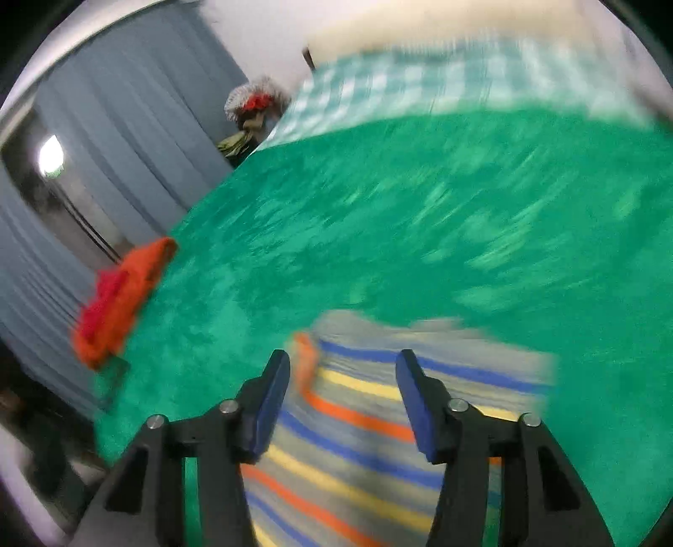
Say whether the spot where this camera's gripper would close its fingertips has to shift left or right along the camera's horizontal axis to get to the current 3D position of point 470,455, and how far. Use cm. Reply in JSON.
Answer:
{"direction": "right", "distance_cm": 3.4}

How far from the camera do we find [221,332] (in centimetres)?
34.0

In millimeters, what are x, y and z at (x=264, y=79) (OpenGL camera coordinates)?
(-609, 1666, -1538)

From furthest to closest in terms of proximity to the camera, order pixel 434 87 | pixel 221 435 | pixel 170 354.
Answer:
pixel 434 87
pixel 170 354
pixel 221 435

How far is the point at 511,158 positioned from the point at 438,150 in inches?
5.36

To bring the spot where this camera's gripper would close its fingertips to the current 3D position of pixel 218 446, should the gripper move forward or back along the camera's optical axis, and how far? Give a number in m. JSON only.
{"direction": "back", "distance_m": 0.073}

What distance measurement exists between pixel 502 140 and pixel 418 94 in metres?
0.562

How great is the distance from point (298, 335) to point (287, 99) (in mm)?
2157

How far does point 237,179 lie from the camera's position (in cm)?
90.2

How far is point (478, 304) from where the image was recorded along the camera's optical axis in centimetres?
19.1

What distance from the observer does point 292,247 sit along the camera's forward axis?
37.9cm

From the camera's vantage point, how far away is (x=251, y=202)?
62.9 cm

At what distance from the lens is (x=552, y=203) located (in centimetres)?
20.3

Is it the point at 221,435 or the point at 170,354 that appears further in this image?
the point at 170,354

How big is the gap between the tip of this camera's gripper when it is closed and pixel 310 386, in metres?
0.099

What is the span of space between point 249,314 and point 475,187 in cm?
34.0

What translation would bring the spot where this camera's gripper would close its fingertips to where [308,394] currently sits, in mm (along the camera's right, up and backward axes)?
(-27, -57, -76)

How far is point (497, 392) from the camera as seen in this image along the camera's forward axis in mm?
140

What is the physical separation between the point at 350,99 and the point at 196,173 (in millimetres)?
1249

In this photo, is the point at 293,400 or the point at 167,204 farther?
the point at 167,204

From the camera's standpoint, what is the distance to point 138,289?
0.591 meters

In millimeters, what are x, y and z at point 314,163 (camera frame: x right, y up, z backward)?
(-63, 304, -600)

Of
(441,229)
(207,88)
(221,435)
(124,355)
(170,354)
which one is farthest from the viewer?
(207,88)

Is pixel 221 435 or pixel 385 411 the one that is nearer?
pixel 221 435

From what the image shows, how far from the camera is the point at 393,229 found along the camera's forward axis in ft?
0.989

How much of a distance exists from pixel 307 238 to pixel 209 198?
0.812 meters

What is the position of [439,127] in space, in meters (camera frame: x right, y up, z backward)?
(0.216, 0.338, -0.450)
